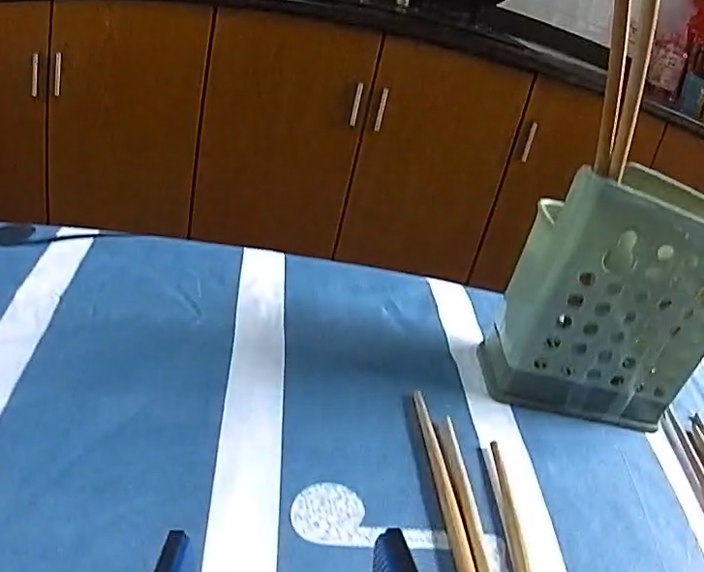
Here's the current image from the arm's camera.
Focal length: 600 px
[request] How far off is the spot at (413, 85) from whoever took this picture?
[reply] The spot at (413, 85) has a depth from the camera of 1.4 meters.
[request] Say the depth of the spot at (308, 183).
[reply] The spot at (308, 183) lies at roughly 1.5 meters from the camera.
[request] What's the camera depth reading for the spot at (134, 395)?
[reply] Seen from the camera, the spot at (134, 395) lies at a depth of 0.3 meters.
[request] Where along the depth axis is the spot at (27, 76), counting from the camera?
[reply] The spot at (27, 76) sits 1.2 meters from the camera.
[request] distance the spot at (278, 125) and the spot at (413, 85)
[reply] Straight-line distance, the spot at (278, 125) to the spot at (413, 85): 0.3 meters.
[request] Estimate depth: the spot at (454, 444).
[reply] The spot at (454, 444) is at a depth of 0.3 meters.
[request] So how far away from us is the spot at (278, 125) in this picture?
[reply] Looking through the camera, the spot at (278, 125) is about 1.4 meters away.
